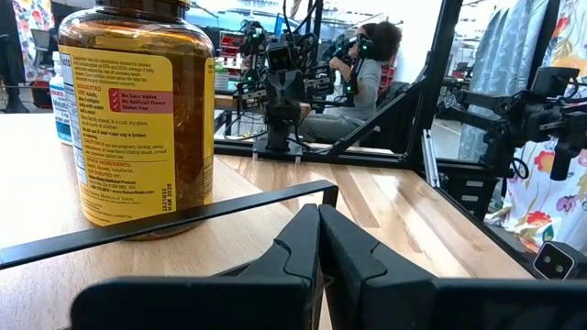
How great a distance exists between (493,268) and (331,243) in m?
0.44

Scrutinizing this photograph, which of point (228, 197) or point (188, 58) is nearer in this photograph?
point (188, 58)

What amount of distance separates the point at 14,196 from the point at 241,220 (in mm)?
139

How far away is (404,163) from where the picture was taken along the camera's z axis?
78.3cm

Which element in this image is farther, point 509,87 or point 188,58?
point 509,87

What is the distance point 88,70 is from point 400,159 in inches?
30.03

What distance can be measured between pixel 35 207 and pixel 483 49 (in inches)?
143.32

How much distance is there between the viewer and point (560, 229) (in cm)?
200.6

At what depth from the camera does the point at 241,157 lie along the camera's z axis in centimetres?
75.0

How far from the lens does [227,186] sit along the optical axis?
0.23m

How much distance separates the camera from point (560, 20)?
7.215ft

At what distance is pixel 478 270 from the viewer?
40.1 cm

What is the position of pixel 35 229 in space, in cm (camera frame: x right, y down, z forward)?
(-13.1, 3.1, 14.7)

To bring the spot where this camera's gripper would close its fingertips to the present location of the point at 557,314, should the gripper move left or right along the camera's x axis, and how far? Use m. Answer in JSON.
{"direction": "right", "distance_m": 0.022}

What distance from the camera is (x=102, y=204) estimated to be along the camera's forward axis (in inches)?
5.75

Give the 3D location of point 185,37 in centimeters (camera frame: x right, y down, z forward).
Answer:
(-5.1, -6.1, 13.9)

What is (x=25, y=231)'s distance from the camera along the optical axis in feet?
0.48

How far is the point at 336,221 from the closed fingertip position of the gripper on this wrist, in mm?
22

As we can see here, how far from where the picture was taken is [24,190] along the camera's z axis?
183mm

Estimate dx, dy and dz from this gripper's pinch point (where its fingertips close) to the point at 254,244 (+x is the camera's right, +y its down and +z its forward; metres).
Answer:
(-0.032, 0.021, 0.047)

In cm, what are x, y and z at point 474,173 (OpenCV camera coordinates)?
(47.6, 1.7, 78.4)

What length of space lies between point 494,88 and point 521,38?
1.418 feet

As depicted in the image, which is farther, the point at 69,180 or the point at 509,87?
the point at 509,87

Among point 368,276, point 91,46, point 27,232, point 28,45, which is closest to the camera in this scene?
point 368,276

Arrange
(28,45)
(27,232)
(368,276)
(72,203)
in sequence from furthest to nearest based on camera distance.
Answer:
1. (28,45)
2. (72,203)
3. (27,232)
4. (368,276)

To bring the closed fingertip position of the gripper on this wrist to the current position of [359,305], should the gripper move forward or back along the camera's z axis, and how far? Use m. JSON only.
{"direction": "back", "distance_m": 0.048}

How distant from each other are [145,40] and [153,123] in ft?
0.12
